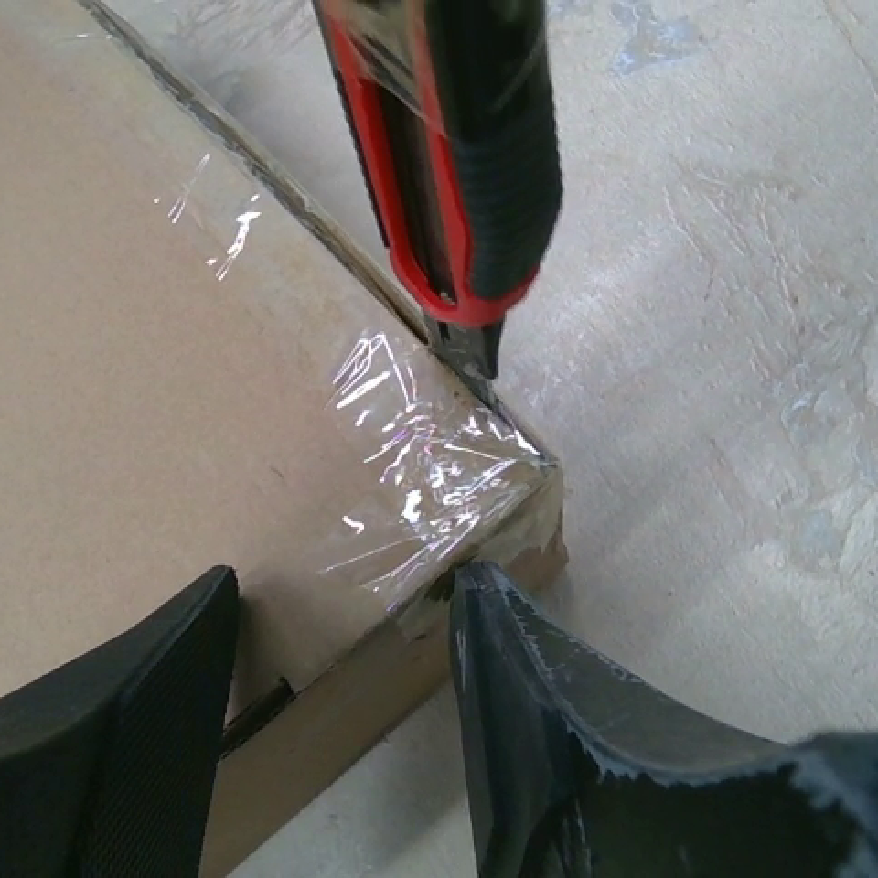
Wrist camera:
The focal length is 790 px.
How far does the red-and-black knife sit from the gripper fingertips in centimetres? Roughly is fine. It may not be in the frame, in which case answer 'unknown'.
8 cm
